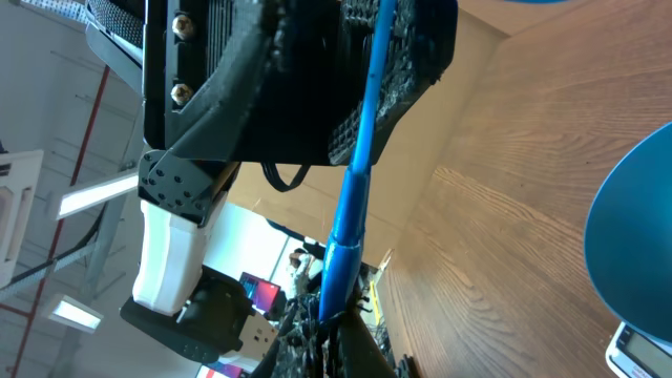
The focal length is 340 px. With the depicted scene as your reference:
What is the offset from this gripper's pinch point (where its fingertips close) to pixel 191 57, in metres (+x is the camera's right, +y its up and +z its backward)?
(-0.049, 0.080, -0.023)

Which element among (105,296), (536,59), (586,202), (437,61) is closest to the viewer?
(437,61)

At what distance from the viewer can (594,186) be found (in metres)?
0.42

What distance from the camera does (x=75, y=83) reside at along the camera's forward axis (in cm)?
317.7

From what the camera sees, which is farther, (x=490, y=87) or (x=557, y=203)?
(x=490, y=87)

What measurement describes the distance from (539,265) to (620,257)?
7.27 inches

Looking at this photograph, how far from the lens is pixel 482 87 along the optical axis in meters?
0.89

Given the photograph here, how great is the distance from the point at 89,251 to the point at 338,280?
4.72m

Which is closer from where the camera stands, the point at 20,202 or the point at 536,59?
the point at 536,59

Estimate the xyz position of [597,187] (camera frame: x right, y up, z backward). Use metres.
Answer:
(0.327, 0.000, -0.417)

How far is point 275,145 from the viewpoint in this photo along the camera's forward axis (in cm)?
14.1

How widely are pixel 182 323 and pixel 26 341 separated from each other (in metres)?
5.07

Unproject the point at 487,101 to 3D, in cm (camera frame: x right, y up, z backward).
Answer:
(37.8, 21.1, -83.0)

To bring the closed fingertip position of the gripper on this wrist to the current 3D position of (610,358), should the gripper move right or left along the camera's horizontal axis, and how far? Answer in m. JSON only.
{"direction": "right", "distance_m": 0.253}

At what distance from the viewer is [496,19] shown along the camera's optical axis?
2.444ft

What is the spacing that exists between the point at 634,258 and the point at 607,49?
0.39 meters

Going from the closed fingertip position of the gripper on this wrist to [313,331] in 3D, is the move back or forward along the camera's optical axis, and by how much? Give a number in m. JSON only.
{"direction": "back", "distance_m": 0.025}

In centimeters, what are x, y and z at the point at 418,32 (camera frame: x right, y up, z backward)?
(2.0, 3.7, -8.0)

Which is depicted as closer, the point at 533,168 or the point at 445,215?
the point at 533,168

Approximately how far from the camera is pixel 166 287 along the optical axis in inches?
13.55

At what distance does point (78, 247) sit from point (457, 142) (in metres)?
4.38

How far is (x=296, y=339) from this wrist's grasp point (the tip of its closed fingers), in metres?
0.03

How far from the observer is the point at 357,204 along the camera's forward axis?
7.4 centimetres

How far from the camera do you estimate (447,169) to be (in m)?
0.88

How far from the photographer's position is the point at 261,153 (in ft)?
0.46

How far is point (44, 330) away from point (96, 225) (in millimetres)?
1394

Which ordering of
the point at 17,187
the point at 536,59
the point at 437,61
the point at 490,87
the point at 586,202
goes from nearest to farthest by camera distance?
the point at 437,61 → the point at 586,202 → the point at 536,59 → the point at 490,87 → the point at 17,187
